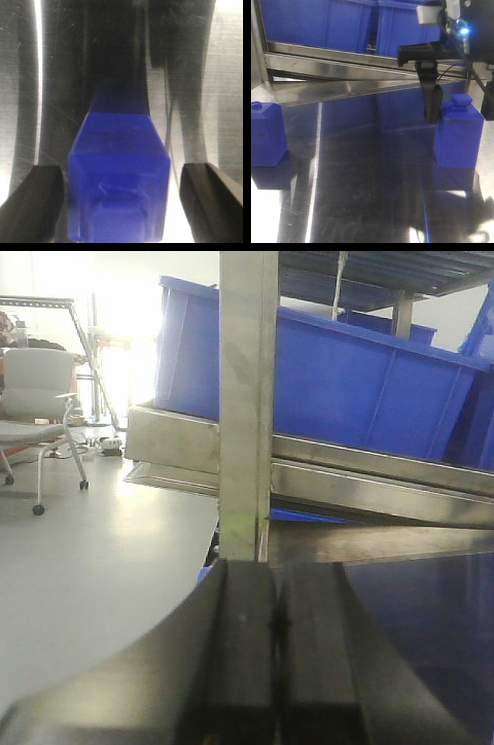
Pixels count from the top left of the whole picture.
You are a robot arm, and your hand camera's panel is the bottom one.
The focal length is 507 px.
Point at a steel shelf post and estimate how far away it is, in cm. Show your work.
Pixel: (248, 406)
Edge pixels: (220, 406), (272, 406)
Span in the image = 272 - 220 = 52 px
True span ≈ 6.1 cm
Distance = focal length * true span / span in the image = 507 * 6.1 / 52 = 59.5 cm
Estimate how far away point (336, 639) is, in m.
0.085
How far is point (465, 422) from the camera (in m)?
0.776
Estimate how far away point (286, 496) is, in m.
0.633
